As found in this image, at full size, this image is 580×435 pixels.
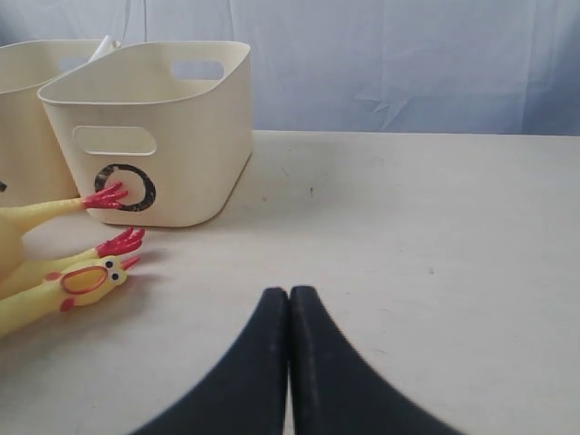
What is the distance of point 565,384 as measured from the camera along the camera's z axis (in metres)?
0.31

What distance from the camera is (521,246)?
16.88 inches

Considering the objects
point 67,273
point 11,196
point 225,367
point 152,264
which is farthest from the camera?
point 11,196

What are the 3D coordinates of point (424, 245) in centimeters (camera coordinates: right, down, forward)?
(12.9, 2.7, 43.7)

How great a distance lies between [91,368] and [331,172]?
13.64 inches

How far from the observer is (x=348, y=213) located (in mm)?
491

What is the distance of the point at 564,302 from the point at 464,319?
8.4 centimetres

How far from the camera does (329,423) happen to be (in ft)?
0.20

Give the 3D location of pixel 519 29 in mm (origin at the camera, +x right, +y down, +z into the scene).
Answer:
(333, -274, 655)

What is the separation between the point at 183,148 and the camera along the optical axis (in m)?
0.42

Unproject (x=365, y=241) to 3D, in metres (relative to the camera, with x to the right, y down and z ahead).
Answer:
(0.074, 0.023, 0.449)

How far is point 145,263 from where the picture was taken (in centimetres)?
43.7

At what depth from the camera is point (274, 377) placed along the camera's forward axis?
7.7 cm

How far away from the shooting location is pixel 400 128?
777 millimetres

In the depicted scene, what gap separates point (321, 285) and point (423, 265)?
9.6 cm

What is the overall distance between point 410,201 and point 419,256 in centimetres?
9.9

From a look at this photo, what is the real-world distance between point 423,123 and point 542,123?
0.18 metres

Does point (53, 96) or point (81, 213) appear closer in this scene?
point (53, 96)

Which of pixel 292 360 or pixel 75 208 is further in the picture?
pixel 75 208

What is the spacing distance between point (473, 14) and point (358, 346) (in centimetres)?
54.8

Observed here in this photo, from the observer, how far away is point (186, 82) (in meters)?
0.63

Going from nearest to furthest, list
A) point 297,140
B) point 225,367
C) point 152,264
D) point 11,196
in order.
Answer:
point 225,367
point 152,264
point 11,196
point 297,140
